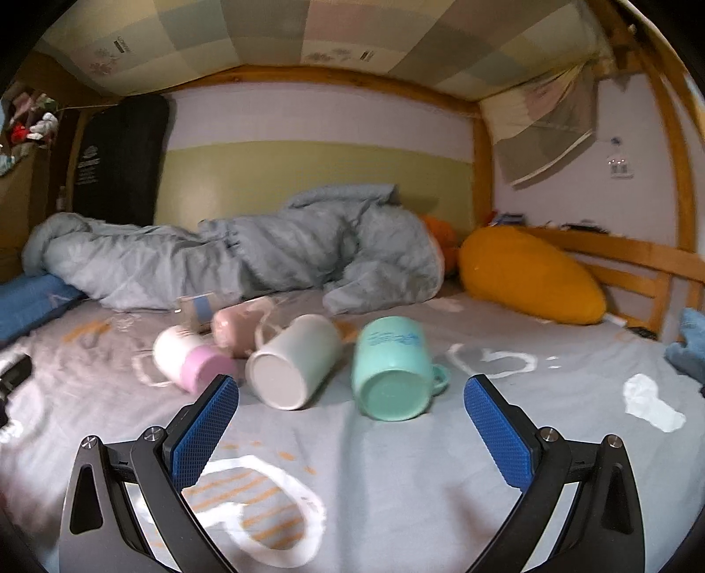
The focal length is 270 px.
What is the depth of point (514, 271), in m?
0.628
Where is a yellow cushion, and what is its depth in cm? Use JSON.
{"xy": [510, 267], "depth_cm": 64.0}
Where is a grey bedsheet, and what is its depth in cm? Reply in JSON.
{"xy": [405, 496], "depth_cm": 15.9}
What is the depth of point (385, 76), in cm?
87.0
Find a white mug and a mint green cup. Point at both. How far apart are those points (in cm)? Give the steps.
White mug: pixel (285, 373), depth ≈ 26.3 cm
Mint green cup: pixel (397, 381), depth ≈ 24.5 cm
Offset across the image ≈ 11.1 cm
Depth offset = 26.3 − 24.5 = 1.8 cm
Distance = √(offset across the image² + depth offset²) = √(11.1² + 1.8²) = 11.2 cm
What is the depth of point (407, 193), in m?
1.138
